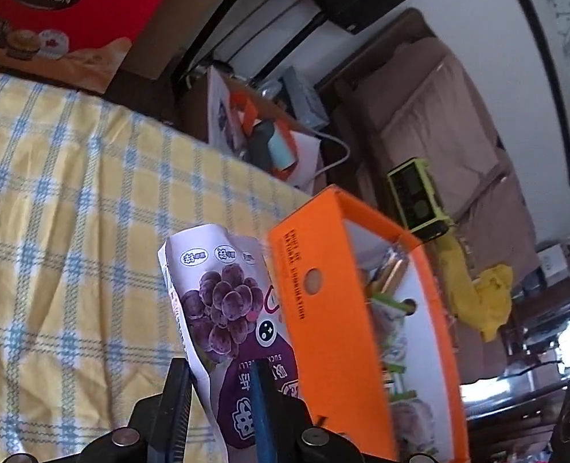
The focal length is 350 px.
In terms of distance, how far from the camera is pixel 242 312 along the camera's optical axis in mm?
127

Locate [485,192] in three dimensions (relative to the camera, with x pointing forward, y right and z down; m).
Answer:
(1.297, 0.835, -0.185)

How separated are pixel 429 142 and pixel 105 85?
2.621 feet

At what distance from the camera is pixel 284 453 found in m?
0.070

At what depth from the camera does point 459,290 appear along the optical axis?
1074 millimetres

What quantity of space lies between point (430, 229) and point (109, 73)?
1.973 ft

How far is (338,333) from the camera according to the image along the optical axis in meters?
0.227

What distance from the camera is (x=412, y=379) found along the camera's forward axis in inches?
13.46

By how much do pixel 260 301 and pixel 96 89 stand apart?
512mm

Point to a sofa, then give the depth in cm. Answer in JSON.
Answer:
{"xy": [440, 140], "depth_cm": 92.4}

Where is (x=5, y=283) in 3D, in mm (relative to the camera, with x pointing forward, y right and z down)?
(135, -138, 22)

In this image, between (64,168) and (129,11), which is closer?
(64,168)

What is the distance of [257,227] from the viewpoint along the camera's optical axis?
0.301 m

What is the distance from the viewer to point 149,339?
18.3 centimetres

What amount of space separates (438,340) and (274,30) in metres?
0.875

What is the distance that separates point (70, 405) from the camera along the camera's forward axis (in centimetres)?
13.1

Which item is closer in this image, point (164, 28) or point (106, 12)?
point (106, 12)

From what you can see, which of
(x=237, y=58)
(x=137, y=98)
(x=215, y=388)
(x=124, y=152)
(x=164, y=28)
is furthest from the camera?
(x=237, y=58)
